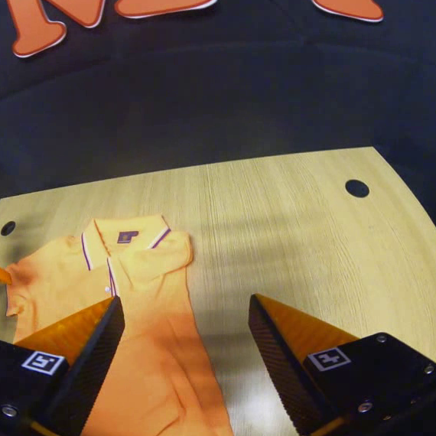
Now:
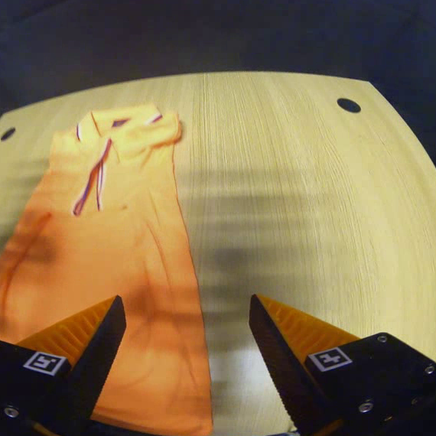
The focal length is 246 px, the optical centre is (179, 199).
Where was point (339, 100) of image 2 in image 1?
[347, 184]
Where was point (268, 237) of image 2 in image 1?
hidden
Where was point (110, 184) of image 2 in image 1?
[127, 311]
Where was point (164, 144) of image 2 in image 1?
[177, 269]
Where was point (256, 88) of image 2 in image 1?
[263, 180]
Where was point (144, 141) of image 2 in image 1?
[155, 267]
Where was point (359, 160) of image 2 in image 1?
[370, 257]
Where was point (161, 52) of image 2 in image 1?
[161, 144]
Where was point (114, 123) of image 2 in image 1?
[120, 236]
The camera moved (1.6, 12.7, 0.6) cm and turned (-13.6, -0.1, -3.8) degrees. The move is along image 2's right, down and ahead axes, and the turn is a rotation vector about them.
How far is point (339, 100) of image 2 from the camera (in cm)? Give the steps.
Match in image 1: (347, 184)
Lens distortion: too large to triangulate
Depth ≈ 41.2 cm
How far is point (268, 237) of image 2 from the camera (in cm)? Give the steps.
Match in image 1: hidden, so can't triangulate
Depth ≈ 27.5 cm
